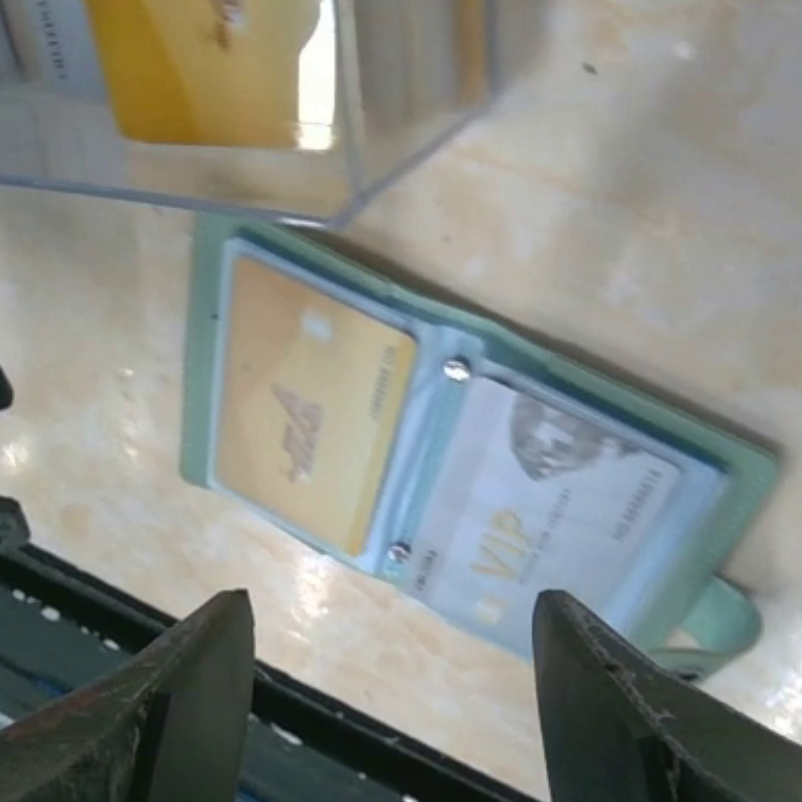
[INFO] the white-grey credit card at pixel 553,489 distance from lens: 22.7 centimetres
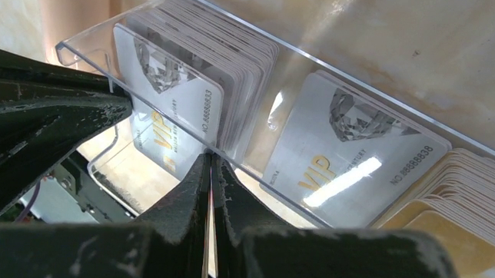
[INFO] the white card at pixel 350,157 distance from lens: 13.6 centimetres
